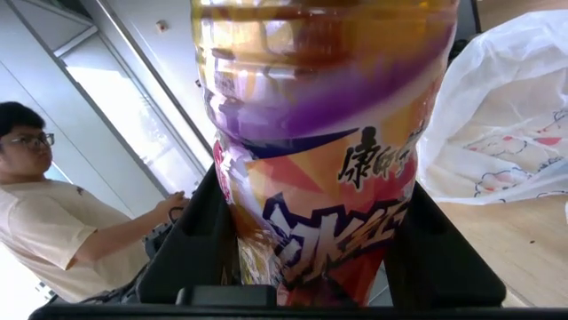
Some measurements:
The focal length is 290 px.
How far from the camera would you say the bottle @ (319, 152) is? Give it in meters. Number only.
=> 0.066
